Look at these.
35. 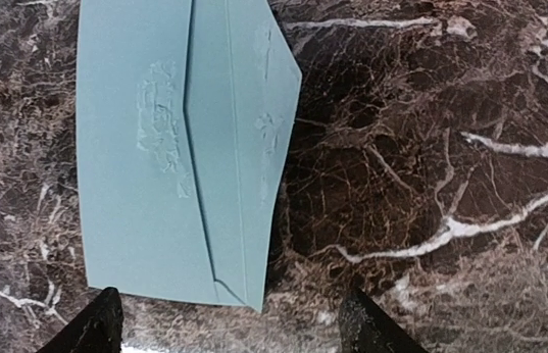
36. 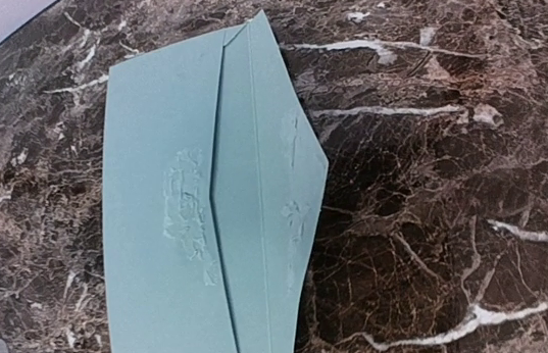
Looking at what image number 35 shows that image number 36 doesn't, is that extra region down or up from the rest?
down
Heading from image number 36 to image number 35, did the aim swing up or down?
down
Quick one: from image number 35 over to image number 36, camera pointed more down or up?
up
